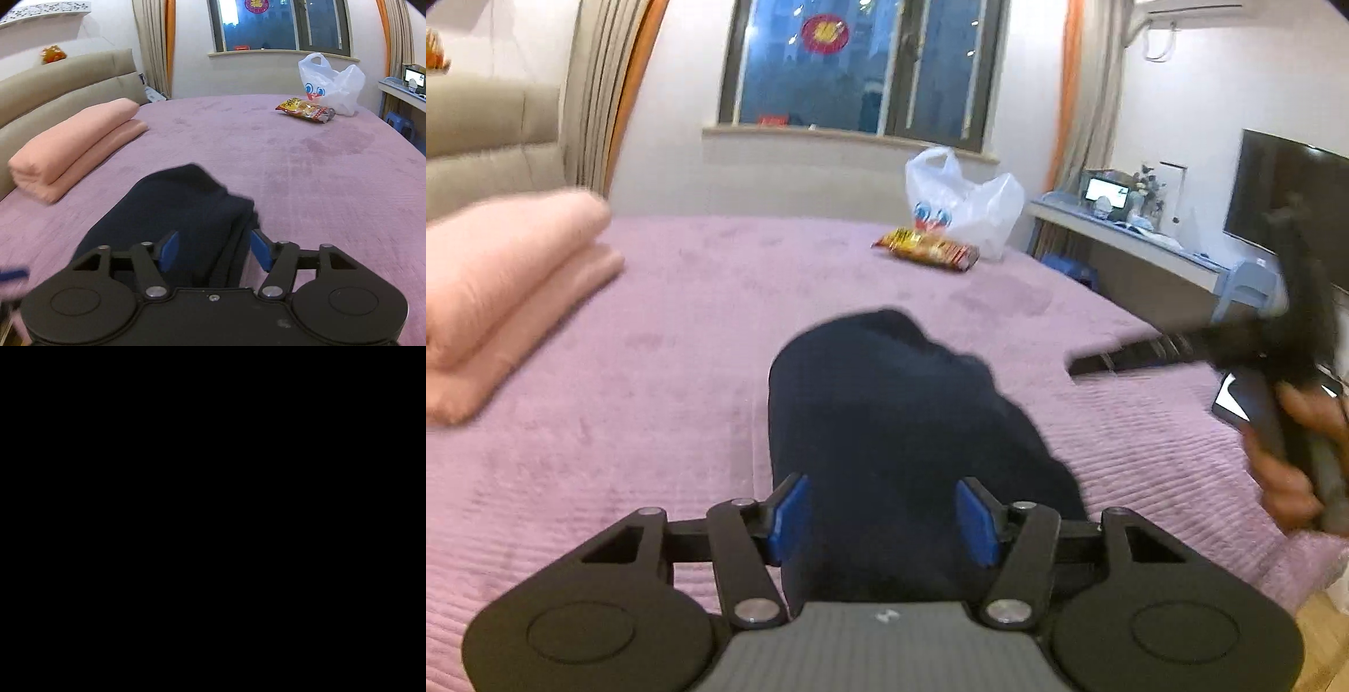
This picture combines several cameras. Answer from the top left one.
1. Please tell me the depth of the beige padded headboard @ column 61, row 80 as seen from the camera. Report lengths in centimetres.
I'd say 85.0 cm.
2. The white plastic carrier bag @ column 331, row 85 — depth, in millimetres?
Around 885 mm.
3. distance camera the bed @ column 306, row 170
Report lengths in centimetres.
46.1 cm, roughly.
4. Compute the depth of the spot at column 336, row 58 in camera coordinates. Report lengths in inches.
About 57.3 in.
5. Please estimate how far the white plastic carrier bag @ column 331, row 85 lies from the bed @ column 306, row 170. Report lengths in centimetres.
Approximately 81.4 cm.
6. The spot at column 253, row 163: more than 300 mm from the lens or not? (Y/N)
Y.
